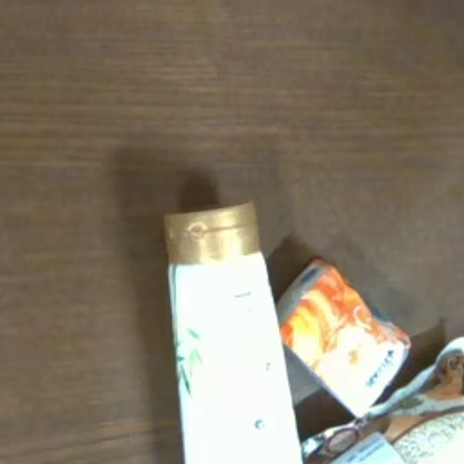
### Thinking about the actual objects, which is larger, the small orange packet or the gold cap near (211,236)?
the small orange packet

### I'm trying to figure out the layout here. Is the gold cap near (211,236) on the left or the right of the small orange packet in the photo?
left

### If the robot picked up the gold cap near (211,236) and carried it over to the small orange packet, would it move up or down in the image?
down

